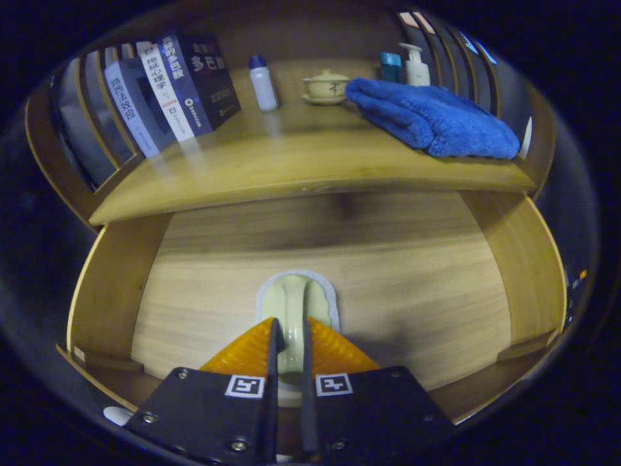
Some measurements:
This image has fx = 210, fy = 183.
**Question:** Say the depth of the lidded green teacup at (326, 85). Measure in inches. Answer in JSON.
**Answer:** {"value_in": 9.7}

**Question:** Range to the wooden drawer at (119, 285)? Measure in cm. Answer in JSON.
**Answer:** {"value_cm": 18.4}

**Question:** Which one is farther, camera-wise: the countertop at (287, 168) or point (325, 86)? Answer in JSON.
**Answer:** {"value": "point (325, 86)"}

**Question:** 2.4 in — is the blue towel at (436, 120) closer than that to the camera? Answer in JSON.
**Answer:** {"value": false}

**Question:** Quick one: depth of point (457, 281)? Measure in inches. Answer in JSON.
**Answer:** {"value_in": 7.9}

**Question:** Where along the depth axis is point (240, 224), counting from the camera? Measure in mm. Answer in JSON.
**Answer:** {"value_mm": 290}

